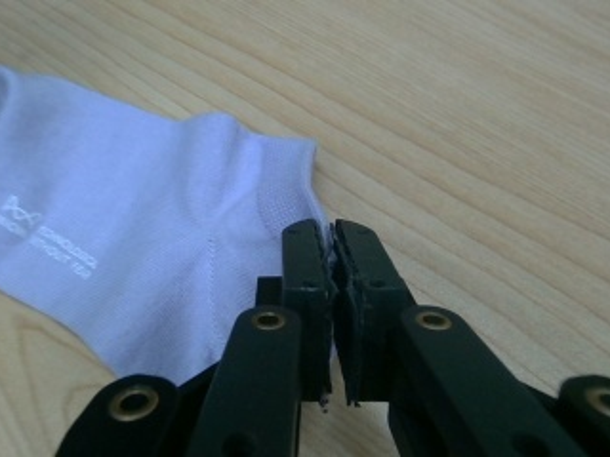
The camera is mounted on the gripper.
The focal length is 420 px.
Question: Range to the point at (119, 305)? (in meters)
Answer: 0.097 m

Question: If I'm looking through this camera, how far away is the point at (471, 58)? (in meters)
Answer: 0.168 m

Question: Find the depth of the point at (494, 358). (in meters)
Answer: 0.062 m

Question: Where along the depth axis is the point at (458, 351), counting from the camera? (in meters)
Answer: 0.063 m

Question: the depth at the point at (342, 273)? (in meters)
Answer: 0.089 m

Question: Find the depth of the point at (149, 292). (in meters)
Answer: 0.097 m

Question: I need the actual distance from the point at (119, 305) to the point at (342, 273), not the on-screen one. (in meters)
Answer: 0.054 m

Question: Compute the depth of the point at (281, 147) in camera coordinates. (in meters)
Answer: 0.128 m

